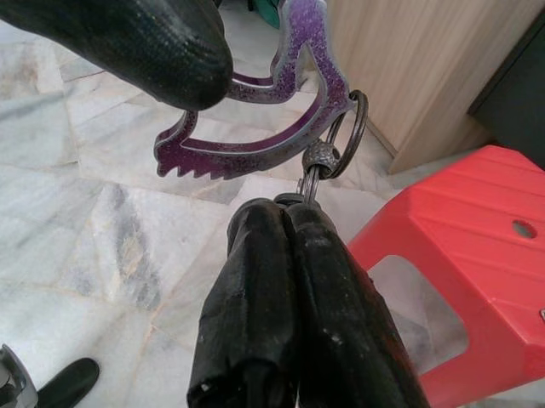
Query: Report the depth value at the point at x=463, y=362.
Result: Roughly 46.1 centimetres from the viewpoint.
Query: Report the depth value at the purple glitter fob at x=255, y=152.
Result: Roughly 11.3 centimetres from the viewpoint.
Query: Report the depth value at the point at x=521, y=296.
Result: Roughly 40.7 centimetres from the viewpoint.
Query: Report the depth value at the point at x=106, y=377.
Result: Roughly 68.8 centimetres from the viewpoint.
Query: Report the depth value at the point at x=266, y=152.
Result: Roughly 11.4 centimetres from the viewpoint.
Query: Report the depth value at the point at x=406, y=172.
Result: Roughly 109.5 centimetres from the viewpoint.
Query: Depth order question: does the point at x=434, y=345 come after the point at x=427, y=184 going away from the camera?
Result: yes
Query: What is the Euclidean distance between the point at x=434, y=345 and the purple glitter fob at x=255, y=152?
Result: Estimated: 87.0 centimetres.
